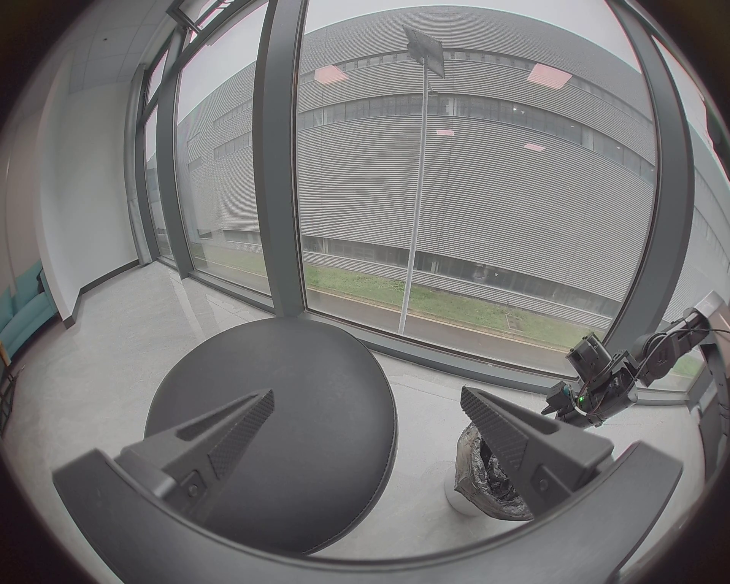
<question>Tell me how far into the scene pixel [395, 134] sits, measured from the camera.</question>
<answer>It's 54.1 cm away.</answer>
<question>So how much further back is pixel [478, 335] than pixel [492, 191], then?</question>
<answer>Something like 21.6 cm.</answer>
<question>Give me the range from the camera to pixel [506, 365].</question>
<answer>Approximately 70.1 cm.</answer>
